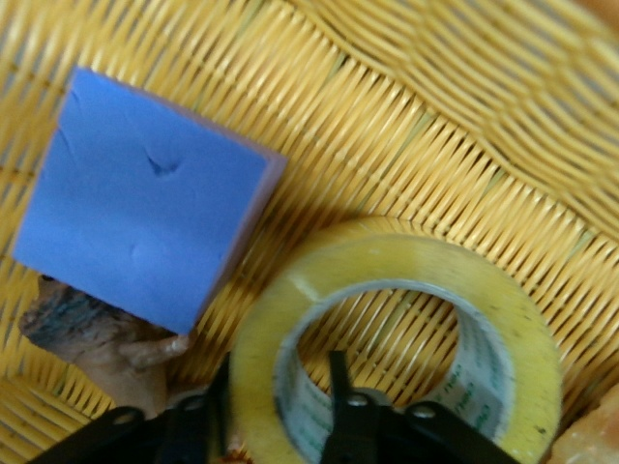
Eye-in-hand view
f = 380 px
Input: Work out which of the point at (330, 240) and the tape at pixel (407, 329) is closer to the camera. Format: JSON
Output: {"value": "point at (330, 240)"}
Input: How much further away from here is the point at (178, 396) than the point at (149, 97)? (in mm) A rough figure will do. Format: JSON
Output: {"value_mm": 67}
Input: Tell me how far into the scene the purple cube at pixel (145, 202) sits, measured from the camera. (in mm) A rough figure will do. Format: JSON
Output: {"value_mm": 107}
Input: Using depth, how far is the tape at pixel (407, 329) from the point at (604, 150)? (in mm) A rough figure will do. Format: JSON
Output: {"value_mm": 102}
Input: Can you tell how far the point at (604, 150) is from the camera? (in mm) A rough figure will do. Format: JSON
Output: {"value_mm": 124}
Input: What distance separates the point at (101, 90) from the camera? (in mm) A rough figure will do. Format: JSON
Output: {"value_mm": 101}
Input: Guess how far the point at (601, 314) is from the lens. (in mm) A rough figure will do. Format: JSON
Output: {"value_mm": 164}
